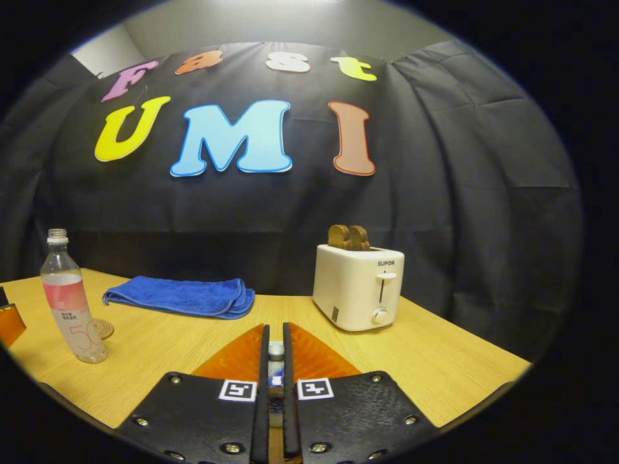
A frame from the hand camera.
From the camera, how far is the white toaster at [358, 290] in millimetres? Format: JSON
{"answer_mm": 331}
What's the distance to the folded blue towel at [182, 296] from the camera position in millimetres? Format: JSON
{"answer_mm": 381}
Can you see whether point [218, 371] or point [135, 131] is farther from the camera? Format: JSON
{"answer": "point [135, 131]"}
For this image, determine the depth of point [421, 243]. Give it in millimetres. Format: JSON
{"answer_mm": 606}
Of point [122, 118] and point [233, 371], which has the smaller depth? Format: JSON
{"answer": "point [233, 371]"}
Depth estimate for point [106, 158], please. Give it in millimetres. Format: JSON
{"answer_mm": 392}
